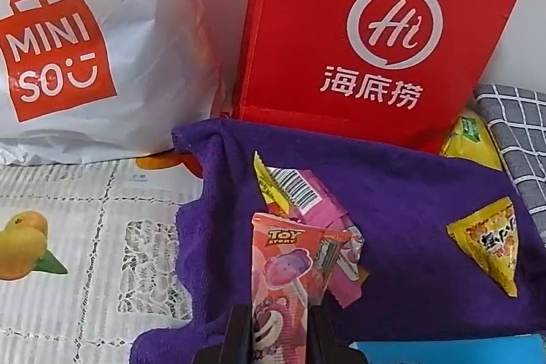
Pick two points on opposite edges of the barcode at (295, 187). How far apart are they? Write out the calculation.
Real size ≈ 3.2 cm
Endpoints: (279, 168), (312, 207)
Size in the image = √((312 − 279)² + (207 − 168)²) = 51 px
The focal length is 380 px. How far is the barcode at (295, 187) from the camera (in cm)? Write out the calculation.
Distance from the camera = focal length × real size ÷ size in the image = 380 × 3.2 ÷ 51 = 23.8 cm
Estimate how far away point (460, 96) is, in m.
0.325
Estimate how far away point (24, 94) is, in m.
0.230
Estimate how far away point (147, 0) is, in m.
0.203
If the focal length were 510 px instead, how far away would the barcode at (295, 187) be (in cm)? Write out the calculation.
Distance from the camera = focal length × real size ÷ size in the image = 510 × 3.2 ÷ 51 = 32.0 cm
